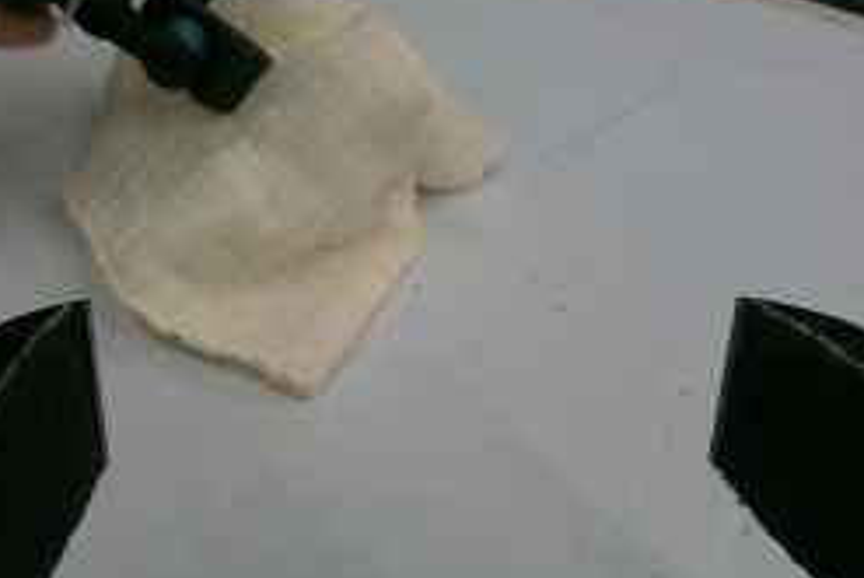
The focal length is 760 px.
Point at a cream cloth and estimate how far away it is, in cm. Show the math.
Location: (243, 211)
Opposite edges: (144, 322), (377, 19)
Apparent size = sqrt((377 - 144)**2 + (322 - 19)**2) = 382 px
True size ~ 11.3 cm
Distance from the camera = focal length * true size / apparent size = 760 * 11.3 / 382 = 22.5 cm
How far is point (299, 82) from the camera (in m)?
0.222
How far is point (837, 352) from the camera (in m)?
0.080
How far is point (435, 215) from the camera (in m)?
0.266
